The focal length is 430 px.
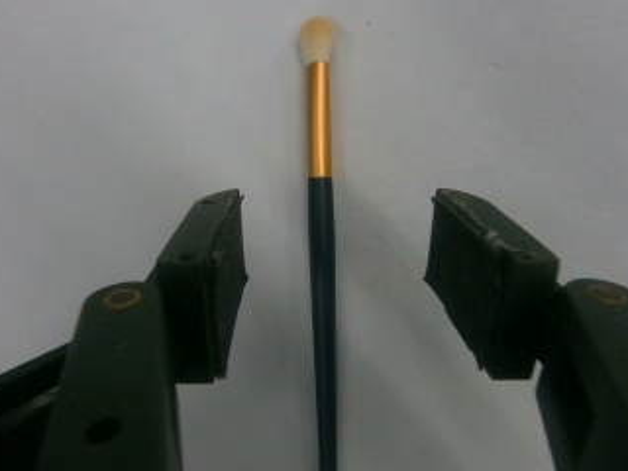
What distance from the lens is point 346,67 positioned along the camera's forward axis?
0.134m

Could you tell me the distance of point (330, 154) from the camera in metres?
0.131

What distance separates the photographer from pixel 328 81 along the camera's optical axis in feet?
0.429

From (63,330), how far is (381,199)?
0.370 ft

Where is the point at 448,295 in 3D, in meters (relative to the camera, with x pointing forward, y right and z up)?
(0.093, 0.029, -0.013)

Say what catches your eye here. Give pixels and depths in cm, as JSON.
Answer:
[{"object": "small brush", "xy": [320, 244], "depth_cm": 13.2}]

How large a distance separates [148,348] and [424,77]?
0.115 metres

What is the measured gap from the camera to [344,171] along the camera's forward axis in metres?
0.136

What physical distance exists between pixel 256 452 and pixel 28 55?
5.84 inches

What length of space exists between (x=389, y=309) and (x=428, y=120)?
0.200ft

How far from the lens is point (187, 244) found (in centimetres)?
7.9

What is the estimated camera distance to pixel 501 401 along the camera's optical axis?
0.448ft

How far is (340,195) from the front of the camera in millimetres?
136

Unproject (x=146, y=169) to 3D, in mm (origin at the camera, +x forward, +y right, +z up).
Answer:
(136, -54, 21)

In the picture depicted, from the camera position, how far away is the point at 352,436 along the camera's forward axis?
5.44 inches
